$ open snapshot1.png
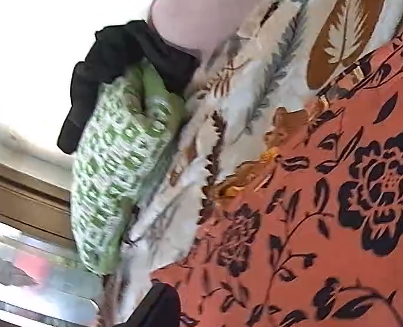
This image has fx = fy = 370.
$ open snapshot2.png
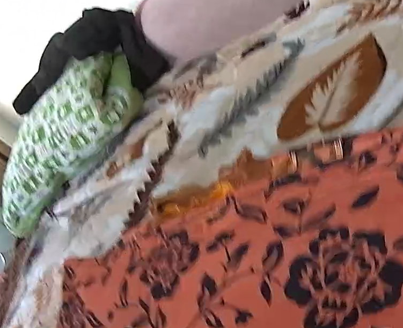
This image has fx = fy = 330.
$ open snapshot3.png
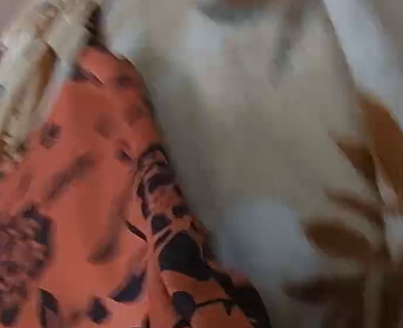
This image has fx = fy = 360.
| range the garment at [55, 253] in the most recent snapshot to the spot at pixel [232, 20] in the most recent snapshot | 16.7 cm |
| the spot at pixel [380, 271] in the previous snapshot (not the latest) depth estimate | 15.6 cm |
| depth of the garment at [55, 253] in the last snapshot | 16.4 cm |
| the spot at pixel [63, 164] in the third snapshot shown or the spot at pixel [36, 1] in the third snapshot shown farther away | The spot at pixel [36, 1] in the third snapshot shown |
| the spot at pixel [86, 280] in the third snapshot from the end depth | 133.4 cm |
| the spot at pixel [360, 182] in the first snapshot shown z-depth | 21.1 cm |
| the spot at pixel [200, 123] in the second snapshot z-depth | 49.3 cm |
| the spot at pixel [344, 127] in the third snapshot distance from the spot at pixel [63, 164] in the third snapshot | 15.3 cm |
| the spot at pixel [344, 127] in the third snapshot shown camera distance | 13.0 cm |
